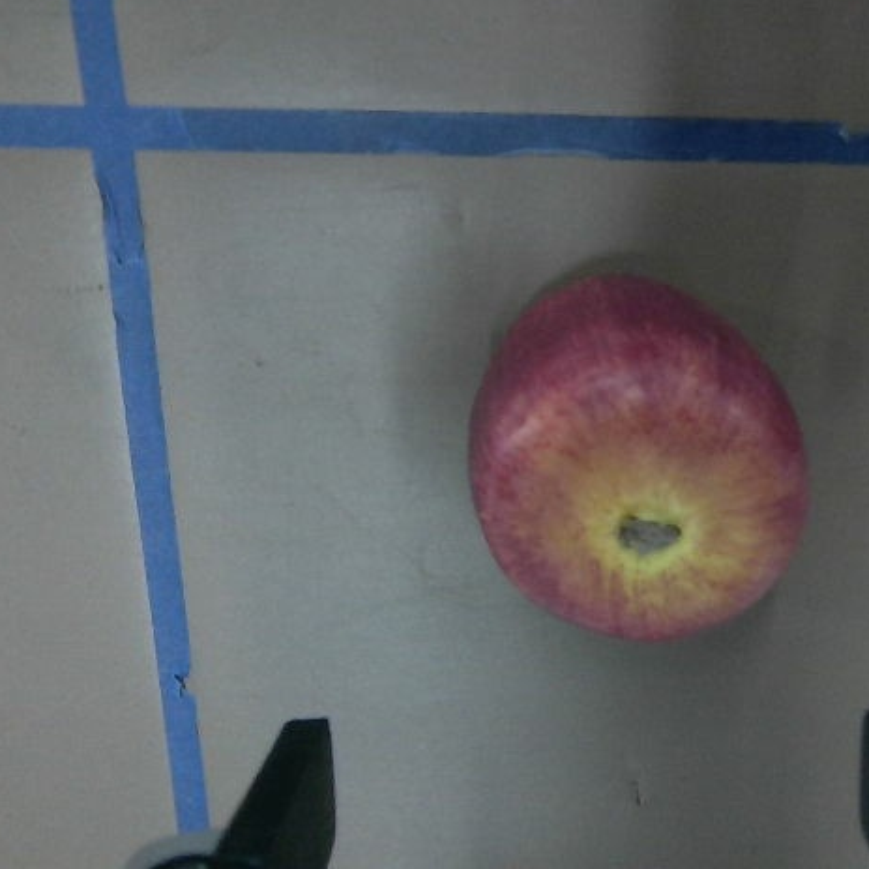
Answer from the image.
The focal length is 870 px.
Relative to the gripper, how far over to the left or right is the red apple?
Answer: Right 10 millimeters.
